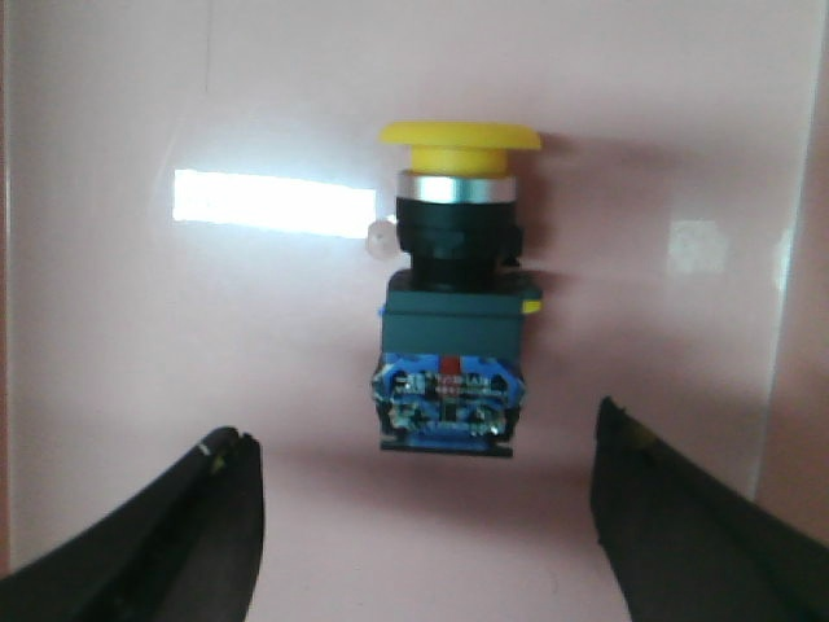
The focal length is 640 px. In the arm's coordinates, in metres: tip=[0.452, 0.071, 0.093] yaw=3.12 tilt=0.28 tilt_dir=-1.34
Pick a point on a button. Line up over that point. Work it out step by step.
Button: at (451, 311)
Going straight down, the gripper lands at: (436, 417)
Gap right in the picture ≈ 0.004 m
Gap up in the picture ≈ 0.025 m
Picture right, in the arm's axes = (cos(yaw), sin(yaw)) = (cos(3.12), sin(3.12)) = (-1.000, 0.022)
Picture up, in the arm's axes = (-sin(yaw), cos(yaw)) = (-0.022, -1.000)
Move = gap right × picture right + gap up × picture up = 0.004 × (-1.000, 0.022) + 0.025 × (-0.022, -1.000) = (-0.005, -0.025) m
Target = tip + move = (0.452, 0.071) + (-0.005, -0.025) = (0.447, 0.046) m
Distance to move = √((-0.005)² + (-0.025)²) = 0.025 m
Lined up before the move (within 0.02 m)? 0.025 ≥ 0.02, so no
